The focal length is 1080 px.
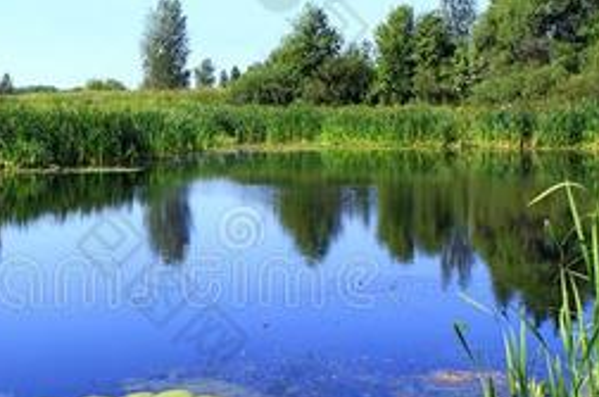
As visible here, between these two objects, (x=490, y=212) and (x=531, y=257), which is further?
(x=490, y=212)

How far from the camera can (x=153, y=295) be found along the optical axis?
940 cm

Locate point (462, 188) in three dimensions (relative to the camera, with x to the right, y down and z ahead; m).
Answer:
(2.87, -0.15, 19.99)

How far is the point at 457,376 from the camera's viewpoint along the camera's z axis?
6644 mm

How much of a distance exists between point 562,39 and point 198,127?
996 inches

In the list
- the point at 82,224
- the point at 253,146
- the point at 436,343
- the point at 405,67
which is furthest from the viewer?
the point at 405,67

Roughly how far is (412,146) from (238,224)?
67.2 feet

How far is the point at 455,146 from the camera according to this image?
3379 centimetres

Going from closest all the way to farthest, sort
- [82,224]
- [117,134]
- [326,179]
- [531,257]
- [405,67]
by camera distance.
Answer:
1. [531,257]
2. [82,224]
3. [326,179]
4. [117,134]
5. [405,67]

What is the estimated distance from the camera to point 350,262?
1149 centimetres

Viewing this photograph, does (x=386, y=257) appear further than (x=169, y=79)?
No

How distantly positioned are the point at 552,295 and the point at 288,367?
3220 mm

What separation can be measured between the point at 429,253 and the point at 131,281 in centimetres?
360

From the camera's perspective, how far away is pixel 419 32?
52.8 m

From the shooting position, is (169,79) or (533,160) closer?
(533,160)

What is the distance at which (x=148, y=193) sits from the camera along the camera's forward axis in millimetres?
18811

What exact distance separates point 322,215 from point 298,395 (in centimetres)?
982

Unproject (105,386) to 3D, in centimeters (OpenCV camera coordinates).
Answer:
(-115, 112, 630)

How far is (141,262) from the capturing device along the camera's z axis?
37.2ft

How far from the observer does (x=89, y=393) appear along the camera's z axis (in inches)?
242

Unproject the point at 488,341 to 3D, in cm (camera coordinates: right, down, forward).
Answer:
(131, 101, 781)

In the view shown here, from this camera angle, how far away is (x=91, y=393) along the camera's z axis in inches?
241

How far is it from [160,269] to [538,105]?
27.8m
